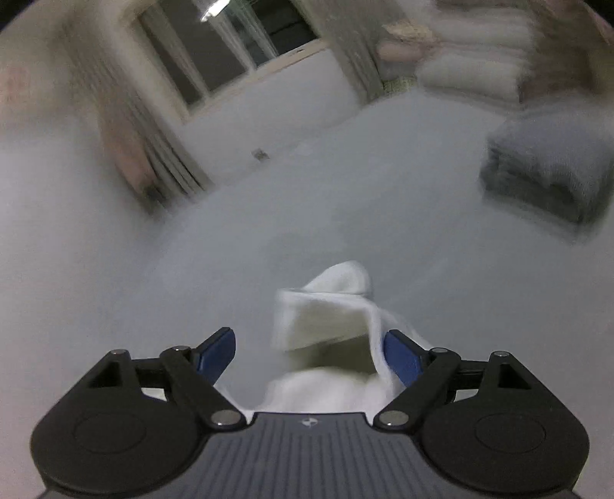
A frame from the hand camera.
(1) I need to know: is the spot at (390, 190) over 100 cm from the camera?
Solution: No.
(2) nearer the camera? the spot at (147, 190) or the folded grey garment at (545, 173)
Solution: folded grey garment at (545, 173)
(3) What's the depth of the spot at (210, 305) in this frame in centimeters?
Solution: 45
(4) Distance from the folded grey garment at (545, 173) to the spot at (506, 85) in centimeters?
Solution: 46
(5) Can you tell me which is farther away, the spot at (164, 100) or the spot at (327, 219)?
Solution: spot at (164, 100)
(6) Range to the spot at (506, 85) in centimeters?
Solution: 45
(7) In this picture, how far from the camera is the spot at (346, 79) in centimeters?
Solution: 192
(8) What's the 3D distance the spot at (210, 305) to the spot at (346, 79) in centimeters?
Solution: 217
